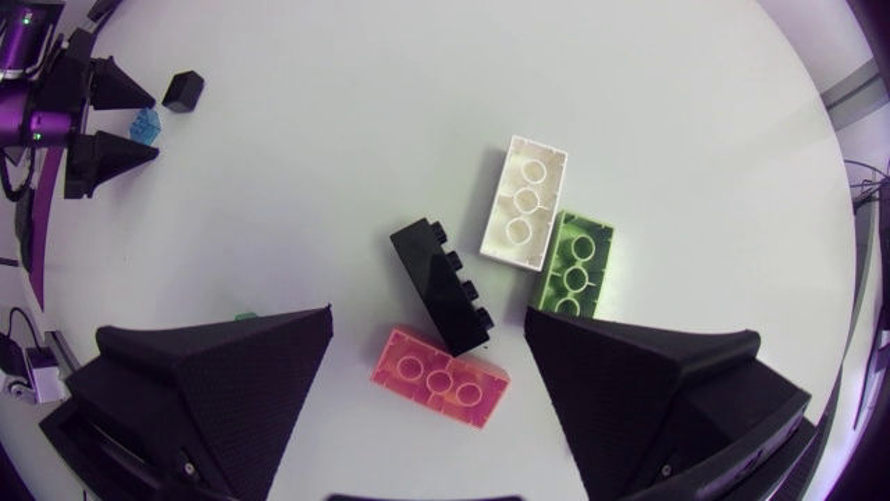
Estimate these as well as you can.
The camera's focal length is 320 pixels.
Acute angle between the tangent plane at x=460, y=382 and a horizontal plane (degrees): 6 degrees
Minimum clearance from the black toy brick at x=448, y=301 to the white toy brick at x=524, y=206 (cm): 1 centimeter
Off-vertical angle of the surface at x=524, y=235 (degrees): 85 degrees
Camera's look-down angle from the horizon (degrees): 85 degrees
